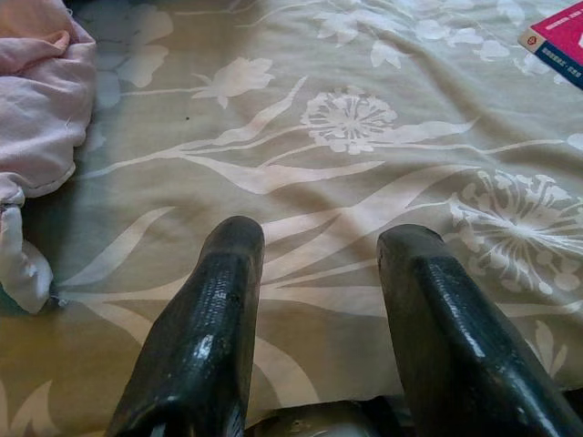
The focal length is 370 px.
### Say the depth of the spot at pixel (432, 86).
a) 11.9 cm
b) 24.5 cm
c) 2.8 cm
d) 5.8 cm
b

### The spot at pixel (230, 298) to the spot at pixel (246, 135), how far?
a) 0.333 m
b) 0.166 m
b

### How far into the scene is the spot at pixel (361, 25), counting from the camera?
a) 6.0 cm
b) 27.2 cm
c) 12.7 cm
b

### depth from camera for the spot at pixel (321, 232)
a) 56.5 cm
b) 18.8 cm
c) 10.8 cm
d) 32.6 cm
b

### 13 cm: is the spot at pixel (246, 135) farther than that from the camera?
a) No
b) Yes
b

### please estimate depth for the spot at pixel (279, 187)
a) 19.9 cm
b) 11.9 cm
a

